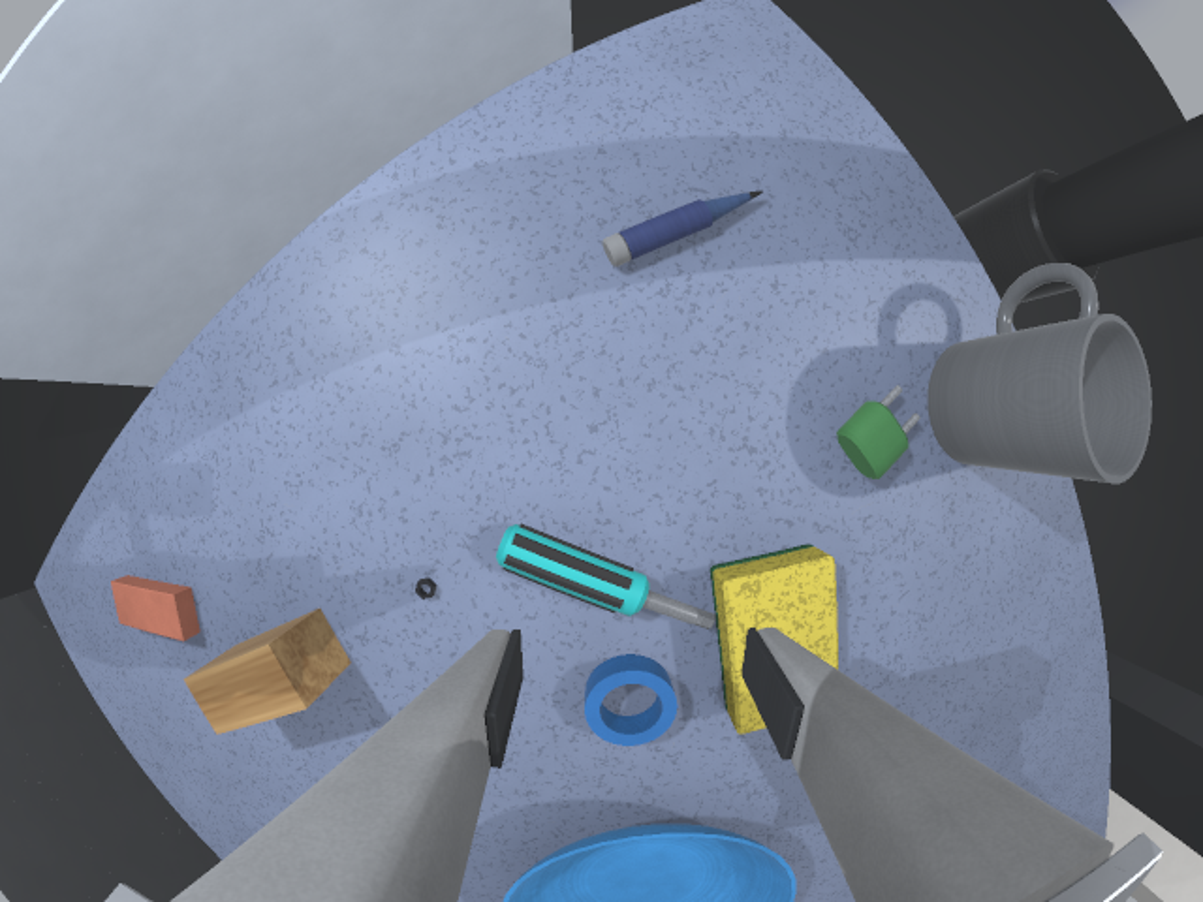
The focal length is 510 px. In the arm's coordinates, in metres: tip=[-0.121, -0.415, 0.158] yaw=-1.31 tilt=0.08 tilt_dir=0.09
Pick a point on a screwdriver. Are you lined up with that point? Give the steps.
Screwdriver: at (587, 575)
Spot straight below the gripper: (611, 537)
Offset right in the picture ≈ -0.012 m
Offset up in the picture ≈ -0.013 m
Picture right, in the arm's axes = (cos(yaw), sin(yaw)) = (cos(-1.31), sin(-1.31)) = (0.258, -0.966)
Picture up, in the arm's axes = (-sin(yaw), cos(yaw)) = (0.966, 0.258)
Move = offset right × picture right + offset up × picture up = -0.012 × (0.258, -0.966) + (-0.013) × (0.966, 0.258) = (-0.016, 0.008) m
Goal = tip + move = (-0.121, -0.415) + (-0.016, 0.008) = (-0.137, -0.407) m
Distance to move = √((-0.016)² + 0.008²) = 0.018 m
Lined up (within 0.02 m)? 0.018 < 0.02, so yes
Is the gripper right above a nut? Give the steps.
Nut: at (420, 589)
Spot straight below the gripper: (611, 537)
Offset right in the picture ≈ -0.099 m
Offset up in the picture ≈ -0.029 m
Picture right, in the arm's axes = (cos(yaw), sin(yaw)) = (cos(-1.31), sin(-1.31)) = (0.258, -0.966)
Picture up, in the arm's axes = (-sin(yaw), cos(yaw)) = (0.966, 0.258)
Move = offset right × picture right + offset up × picture up = -0.099 × (0.258, -0.966) + (-0.029) × (0.966, 0.258) = (-0.054, 0.088) m
Goal = tip + move = (-0.121, -0.415) + (-0.054, 0.088) = (-0.175, -0.327) m
Distance to move = √((-0.054)² + 0.088²) = 0.103 m
Lined up (within 0.02 m)? 0.103 ≥ 0.02, so no
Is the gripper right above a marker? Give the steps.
Marker: at (670, 226)
Spot straight below the gripper: (611, 537)
Offset right in the picture ≈ 0.026 m
Offset up in the picture ≈ 0.151 m
Picture right, in the arm's axes = (cos(yaw), sin(yaw)) = (cos(-1.31), sin(-1.31)) = (0.258, -0.966)
Picture up, in the arm's axes = (-sin(yaw), cos(yaw)) = (0.966, 0.258)
Move = offset right × picture right + offset up × picture up = 0.026 × (0.258, -0.966) + 0.151 × (0.966, 0.258) = (0.153, 0.014) m
Goal = tip + move = (-0.121, -0.415) + (0.153, 0.014) = (0.032, -0.401) m
Distance to move = √(0.153² + 0.014²) = 0.154 m
Lined up (within 0.02 m)? 0.154 ≥ 0.02, so no
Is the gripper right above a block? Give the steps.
Block: at (269, 673)
Spot straight below the gripper: (611, 537)
Offset right in the picture ≈ -0.167 m
Offset up in the picture ≈ -0.064 m
Picture right, in the arm's axes = (cos(yaw), sin(yaw)) = (cos(-1.31), sin(-1.31)) = (0.258, -0.966)
Picture up, in the arm's axes = (-sin(yaw), cos(yaw)) = (0.966, 0.258)
Move = offset right × picture right + offset up × picture up = -0.167 × (0.258, -0.966) + (-0.064) × (0.966, 0.258) = (-0.105, 0.145) m
Goal = tip + move = (-0.121, -0.415) + (-0.105, 0.145) = (-0.226, -0.270) m
Distance to move = √((-0.105)² + 0.145²) = 0.179 m
Lined up (within 0.02 m)? 0.179 ≥ 0.02, so no
